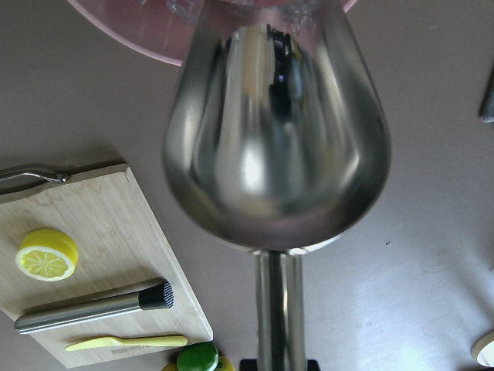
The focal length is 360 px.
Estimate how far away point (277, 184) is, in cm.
12.1
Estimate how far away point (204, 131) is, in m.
0.133
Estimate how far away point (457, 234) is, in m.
0.473
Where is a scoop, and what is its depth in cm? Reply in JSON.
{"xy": [276, 154], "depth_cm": 12.2}
